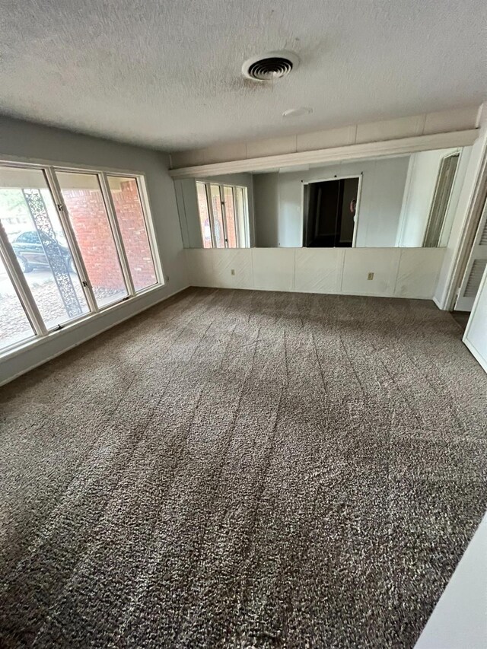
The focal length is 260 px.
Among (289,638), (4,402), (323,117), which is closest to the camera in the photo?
(289,638)

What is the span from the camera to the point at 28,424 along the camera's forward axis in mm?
1976

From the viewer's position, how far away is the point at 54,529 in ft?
4.29

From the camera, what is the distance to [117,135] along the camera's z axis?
3.03 meters

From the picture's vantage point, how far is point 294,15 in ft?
4.05

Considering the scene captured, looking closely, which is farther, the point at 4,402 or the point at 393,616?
the point at 4,402

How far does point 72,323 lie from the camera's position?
3072mm

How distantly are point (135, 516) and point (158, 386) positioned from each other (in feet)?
3.55

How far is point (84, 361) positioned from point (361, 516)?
276cm

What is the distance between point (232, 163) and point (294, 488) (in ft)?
13.9

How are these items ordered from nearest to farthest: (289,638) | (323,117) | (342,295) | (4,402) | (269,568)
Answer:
(289,638) → (269,568) → (4,402) → (323,117) → (342,295)

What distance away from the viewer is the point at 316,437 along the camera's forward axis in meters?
1.71

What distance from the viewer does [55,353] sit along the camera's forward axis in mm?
2914

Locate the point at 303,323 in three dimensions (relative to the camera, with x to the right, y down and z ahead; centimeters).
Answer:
(77, -1, 331)

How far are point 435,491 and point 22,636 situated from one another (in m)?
1.89

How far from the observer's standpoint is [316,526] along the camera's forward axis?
1.24m

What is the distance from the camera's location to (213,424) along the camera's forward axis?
6.08 feet

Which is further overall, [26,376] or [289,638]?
[26,376]

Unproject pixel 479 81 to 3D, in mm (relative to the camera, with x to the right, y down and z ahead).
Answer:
(1898, -1950, 2090)

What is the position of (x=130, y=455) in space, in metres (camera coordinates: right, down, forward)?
(-0.73, 0.84, 1.67)

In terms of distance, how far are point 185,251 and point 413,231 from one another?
384 cm

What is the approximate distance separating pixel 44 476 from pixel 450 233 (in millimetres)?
4748

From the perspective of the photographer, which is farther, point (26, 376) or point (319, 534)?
point (26, 376)
